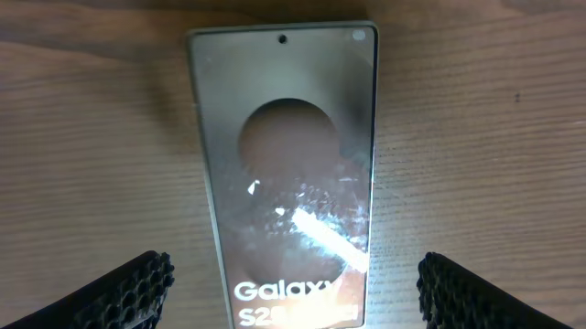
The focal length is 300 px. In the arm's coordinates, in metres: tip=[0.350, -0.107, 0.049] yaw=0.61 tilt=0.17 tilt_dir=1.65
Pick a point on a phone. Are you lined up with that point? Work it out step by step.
Phone: at (285, 164)
Where the gripper would land: (284, 203)
Error right in the image ≈ 0.000 m
Error up in the image ≈ 0.019 m
Image right, in the arm's axes = (cos(yaw), sin(yaw)) = (cos(0.61), sin(0.61)) = (0.820, 0.573)
Image up, in the arm's axes = (-sin(yaw), cos(yaw)) = (-0.573, 0.820)
Move = error right * image right + error up * image up = 0.000 * (0.820, 0.573) + 0.019 * (-0.573, 0.820) = (-0.011, 0.016) m
New position = tip + move = (0.350, -0.107) + (-0.011, 0.016) = (0.339, -0.091) m
Length of the move = sqrt((-0.011)^2 + 0.016^2) = 0.019 m
Lined up (within 0.02 m)? 0.019 < 0.02, so yes
